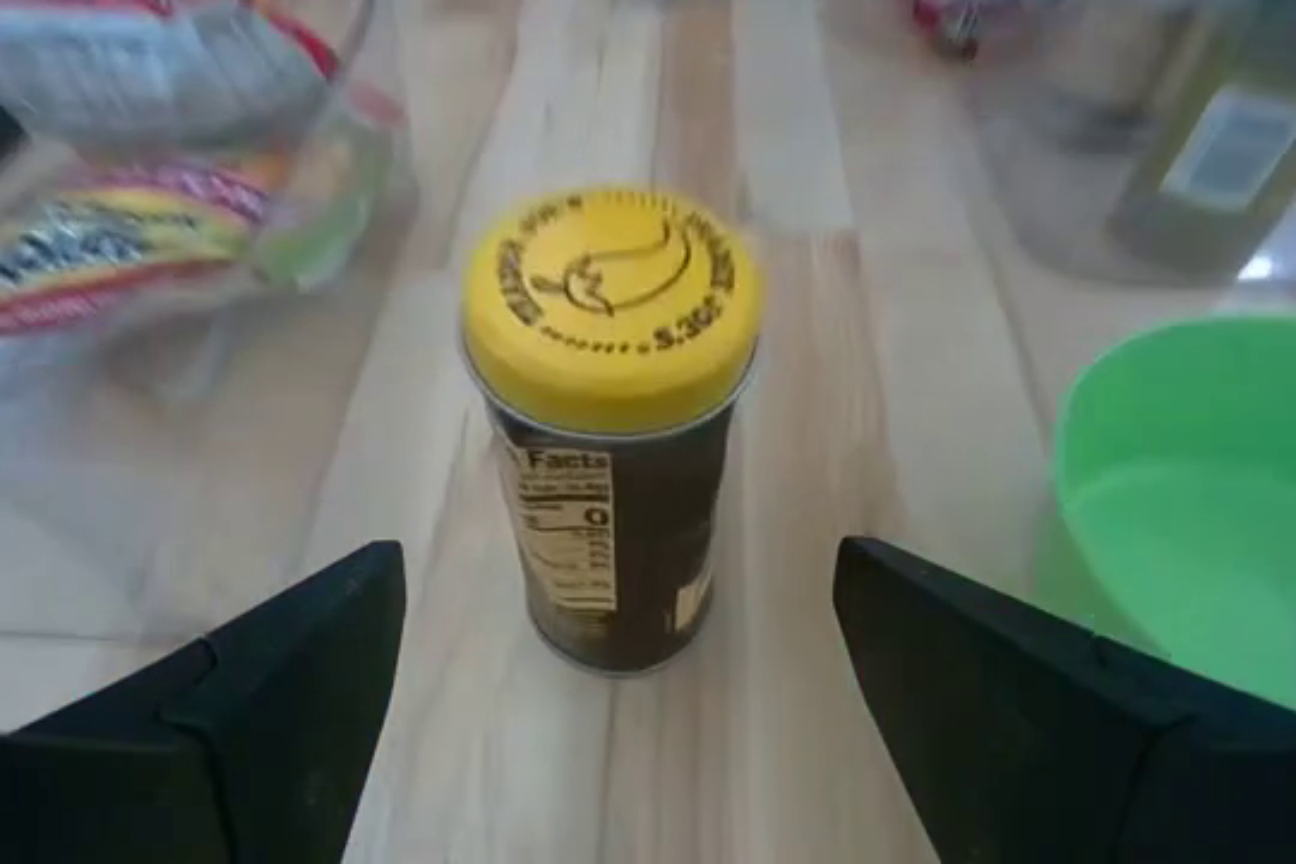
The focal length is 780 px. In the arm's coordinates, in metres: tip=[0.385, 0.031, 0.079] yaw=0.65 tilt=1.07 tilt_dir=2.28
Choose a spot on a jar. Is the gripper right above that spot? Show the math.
Jar: at (608, 433)
Spot straight below the gripper: (651, 788)
Gap right in the picture ~ -0.002 m
Gap up in the picture ~ 0.020 m
Picture right, in the arm's axes = (cos(yaw), sin(yaw)) = (cos(0.65), sin(0.65)) = (0.796, 0.605)
Picture up, in the arm's axes = (-sin(yaw), cos(yaw)) = (-0.605, 0.796)
Move = gap right * picture right + gap up * picture up = -0.002 * (0.796, 0.605) + 0.020 * (-0.605, 0.796) = (-0.014, 0.015) m
Target = tip + move = (0.385, 0.031) + (-0.014, 0.015) = (0.371, 0.046) m
Length of the move = sqrt((-0.014)**2 + 0.015**2) = 0.021 m
Lined up (within 0.02 m)? 0.021 >= 0.02, so no
